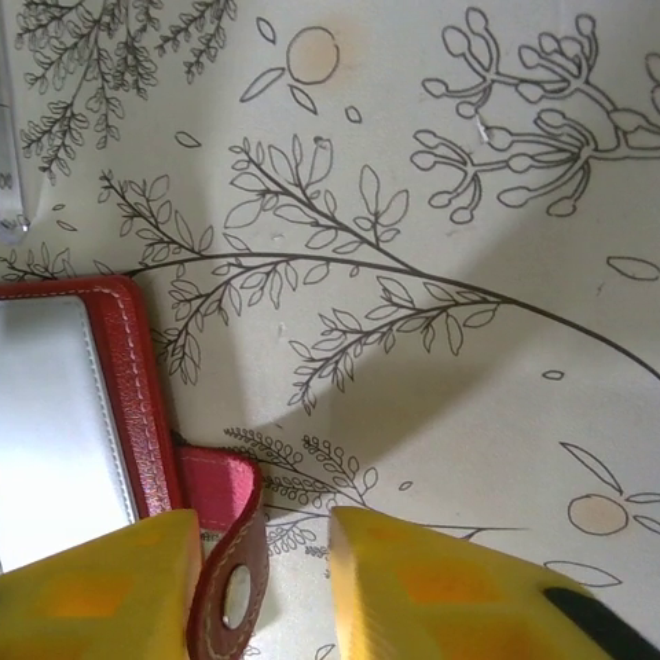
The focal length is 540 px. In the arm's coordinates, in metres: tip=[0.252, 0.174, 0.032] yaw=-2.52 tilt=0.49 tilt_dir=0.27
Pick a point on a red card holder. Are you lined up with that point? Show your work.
Red card holder: pixel (216, 481)
Going straight down, the gripper lands at: (310, 474)
Offset right in the picture ≈ -0.021 m
Offset up in the picture ≈ -0.006 m
Picture right, in the arm's axes = (cos(yaw), sin(yaw)) = (cos(-2.52), sin(-2.52)) = (-0.813, -0.582)
Picture up, in the arm's axes = (-sin(yaw), cos(yaw)) = (0.582, -0.813)
Move = offset right × picture right + offset up × picture up = -0.021 × (-0.813, -0.582) + (-0.006) × (0.582, -0.813) = (0.014, 0.017) m
New position = tip + move = (0.252, 0.174) + (0.014, 0.017) = (0.266, 0.191) m
Length of the move = √(0.014² + 0.017²) = 0.022 m
Lined up (within 0.02 m)? 0.022 ≥ 0.02, so no
